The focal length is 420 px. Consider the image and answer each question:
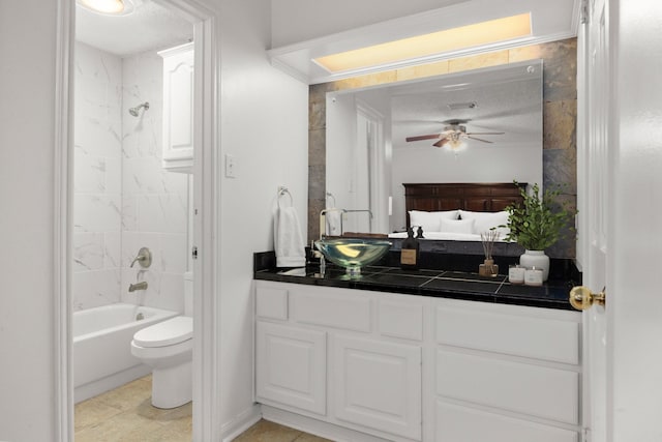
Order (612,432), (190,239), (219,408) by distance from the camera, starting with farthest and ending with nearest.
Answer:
(190,239) → (219,408) → (612,432)

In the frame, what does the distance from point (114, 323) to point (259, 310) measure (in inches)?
71.1

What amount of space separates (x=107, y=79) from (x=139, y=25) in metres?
0.75

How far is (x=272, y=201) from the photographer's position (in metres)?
2.49

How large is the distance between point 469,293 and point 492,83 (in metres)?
1.19

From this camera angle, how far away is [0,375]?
1280 mm

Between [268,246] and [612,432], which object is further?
[268,246]

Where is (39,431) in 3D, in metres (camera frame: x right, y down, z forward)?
(-0.95, 0.69, 1.38)

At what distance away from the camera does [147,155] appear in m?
3.50

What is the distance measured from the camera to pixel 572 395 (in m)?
1.57

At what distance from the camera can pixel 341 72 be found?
8.73 feet

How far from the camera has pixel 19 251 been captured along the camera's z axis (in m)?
1.32

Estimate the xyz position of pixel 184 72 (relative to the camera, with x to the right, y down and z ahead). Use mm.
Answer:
(-955, -965, 2746)

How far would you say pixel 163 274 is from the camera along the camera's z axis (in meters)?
3.40

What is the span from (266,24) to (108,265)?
2392 mm

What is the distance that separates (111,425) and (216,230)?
4.33 ft

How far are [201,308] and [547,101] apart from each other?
6.64 feet

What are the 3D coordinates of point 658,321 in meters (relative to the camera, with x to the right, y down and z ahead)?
(0.34, 0.10, 0.43)

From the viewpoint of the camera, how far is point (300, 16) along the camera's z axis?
94.3 inches

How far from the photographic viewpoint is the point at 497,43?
218 centimetres

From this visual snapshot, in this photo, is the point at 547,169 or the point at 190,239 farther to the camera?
the point at 190,239

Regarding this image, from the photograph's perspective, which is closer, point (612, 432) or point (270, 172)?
point (612, 432)

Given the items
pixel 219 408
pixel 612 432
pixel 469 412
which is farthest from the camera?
pixel 219 408
